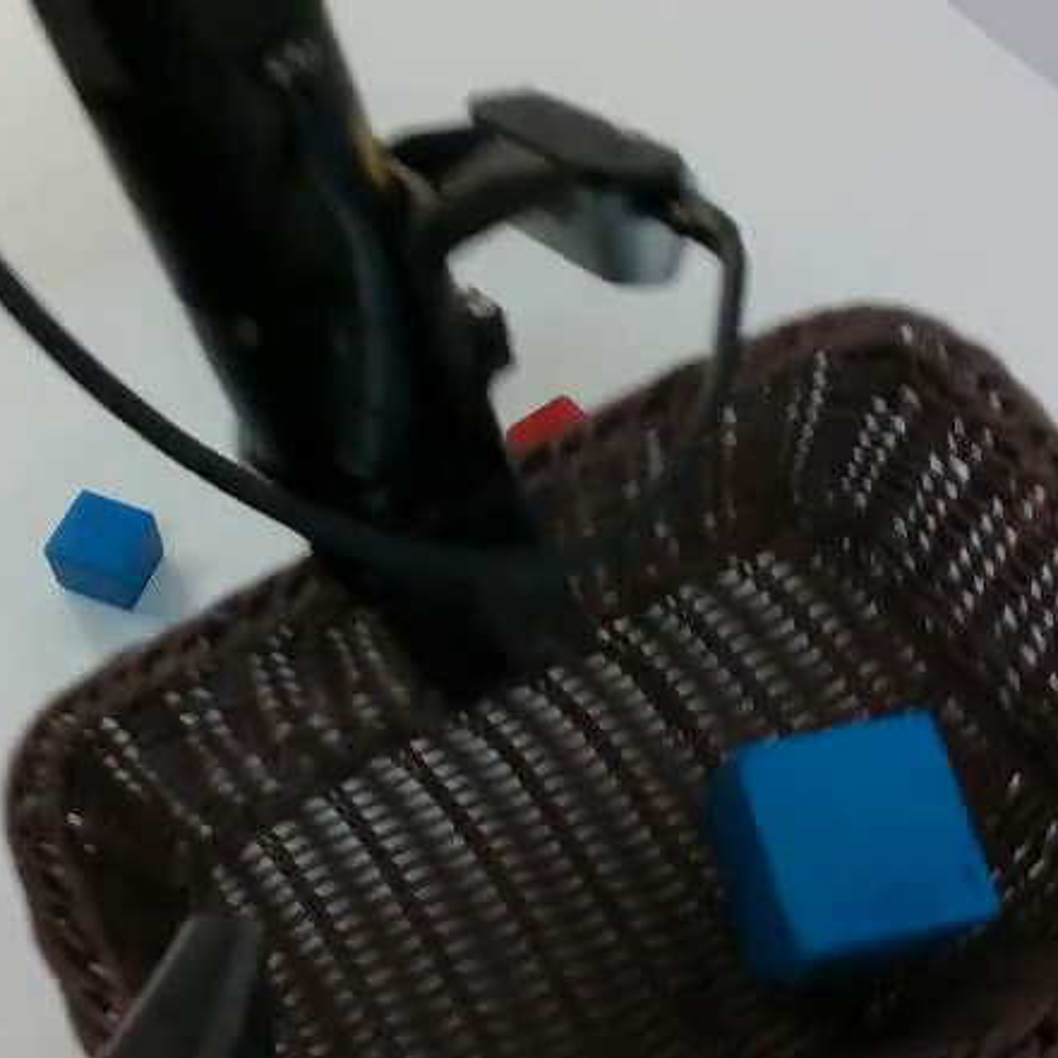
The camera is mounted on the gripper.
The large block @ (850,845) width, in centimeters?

Roughly 7.3 centimeters.

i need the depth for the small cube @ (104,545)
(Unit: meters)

About 0.513 meters.

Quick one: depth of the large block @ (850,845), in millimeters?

Depth: 413 millimeters.

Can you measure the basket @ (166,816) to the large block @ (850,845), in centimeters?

They're about 19.9 centimeters apart.

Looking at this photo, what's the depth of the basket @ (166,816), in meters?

Estimated at 0.448 meters.

